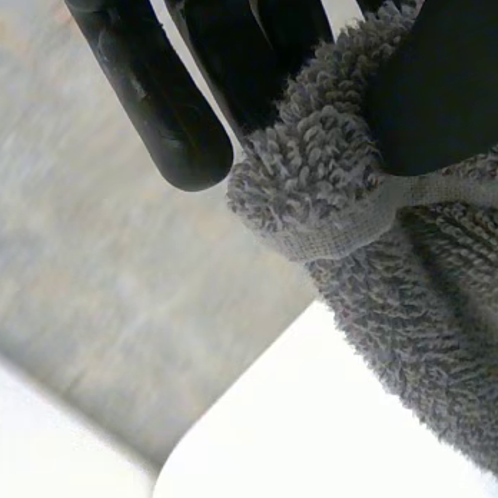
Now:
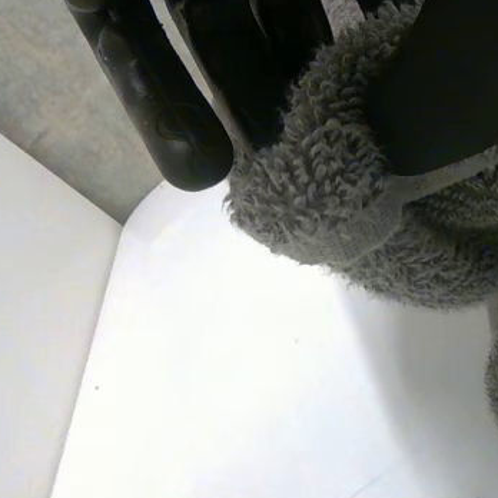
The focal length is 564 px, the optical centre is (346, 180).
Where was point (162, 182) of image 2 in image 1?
[201, 418]
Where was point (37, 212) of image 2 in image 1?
[69, 476]
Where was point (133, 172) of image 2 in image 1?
[170, 409]
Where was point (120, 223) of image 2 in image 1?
[158, 466]
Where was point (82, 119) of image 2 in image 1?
[119, 358]
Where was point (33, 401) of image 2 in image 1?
out of view
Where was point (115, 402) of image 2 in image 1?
out of view
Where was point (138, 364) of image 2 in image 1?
out of view
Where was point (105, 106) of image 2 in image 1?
[143, 343]
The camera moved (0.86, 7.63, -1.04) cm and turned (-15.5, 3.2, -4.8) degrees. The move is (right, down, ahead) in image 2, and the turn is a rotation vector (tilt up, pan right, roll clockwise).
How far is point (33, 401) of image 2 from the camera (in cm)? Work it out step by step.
Same point in image 1: out of view, so can't triangulate
Depth ≈ 41.4 cm
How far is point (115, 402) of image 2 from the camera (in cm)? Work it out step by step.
Same point in image 1: out of view, so can't triangulate
Depth ≈ 39.0 cm
